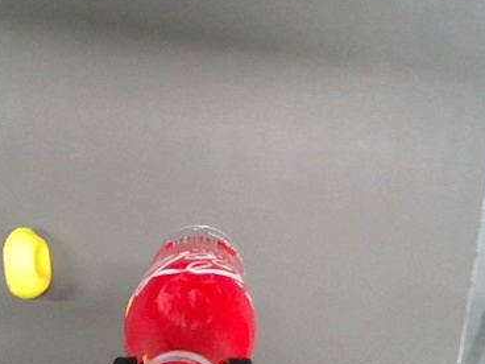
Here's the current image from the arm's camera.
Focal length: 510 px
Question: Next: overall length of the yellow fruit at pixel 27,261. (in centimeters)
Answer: 8.4 centimeters, roughly.

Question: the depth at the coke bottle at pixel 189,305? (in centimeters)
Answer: That's 16.7 centimeters.

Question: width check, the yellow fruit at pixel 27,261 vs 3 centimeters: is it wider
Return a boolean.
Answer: True

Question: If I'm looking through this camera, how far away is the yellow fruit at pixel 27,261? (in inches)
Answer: 23.0 inches.

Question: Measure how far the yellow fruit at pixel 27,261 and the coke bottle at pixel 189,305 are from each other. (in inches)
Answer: It comes to 18.3 inches.

